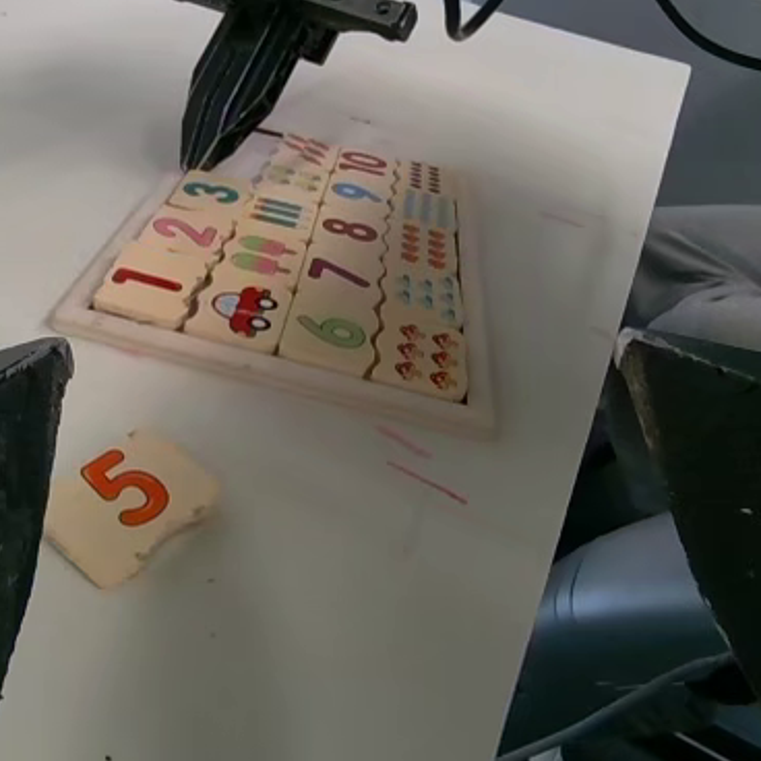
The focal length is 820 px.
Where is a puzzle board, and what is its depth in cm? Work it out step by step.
Location: (309, 271)
Edge pixels: (125, 222), (482, 311)
Apparent size = sqrt((482 - 125)**2 + (311 - 222)**2) = 368 px
Real size ~ 12.6 cm
Distance = focal length * real size / apparent size = 820 * 12.6 / 368 = 28.1 cm
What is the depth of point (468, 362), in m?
0.250
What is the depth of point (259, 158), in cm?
35.5
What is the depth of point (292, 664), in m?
0.153
